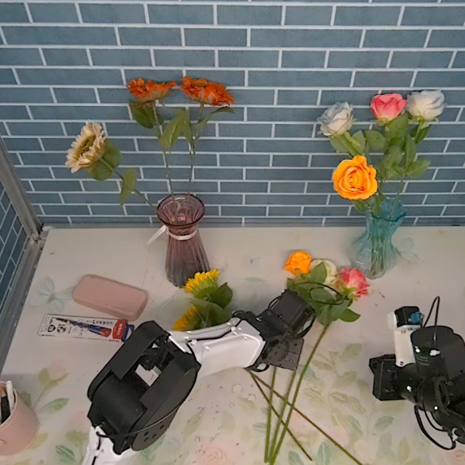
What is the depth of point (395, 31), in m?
0.887
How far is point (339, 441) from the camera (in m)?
0.879
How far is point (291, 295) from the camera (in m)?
0.800
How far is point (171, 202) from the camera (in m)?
0.992
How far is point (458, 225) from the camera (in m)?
1.266
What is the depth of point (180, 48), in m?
0.910
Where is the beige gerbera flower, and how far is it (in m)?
(89, 152), 0.766 m
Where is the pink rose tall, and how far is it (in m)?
(389, 107), 0.952 m
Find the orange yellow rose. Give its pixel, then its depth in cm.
(353, 178), 82.7 cm
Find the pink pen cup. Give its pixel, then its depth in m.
(6, 420), 0.790 m
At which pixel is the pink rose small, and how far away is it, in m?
(353, 284), 1.067 m
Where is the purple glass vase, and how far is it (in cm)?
(182, 212), 101.1 cm
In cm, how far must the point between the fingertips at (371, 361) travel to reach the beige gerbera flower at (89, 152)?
60.1
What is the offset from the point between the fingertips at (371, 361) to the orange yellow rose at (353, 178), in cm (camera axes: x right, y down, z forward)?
-3.5, -32.4, -1.2
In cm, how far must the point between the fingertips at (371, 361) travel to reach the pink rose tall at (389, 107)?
50.8
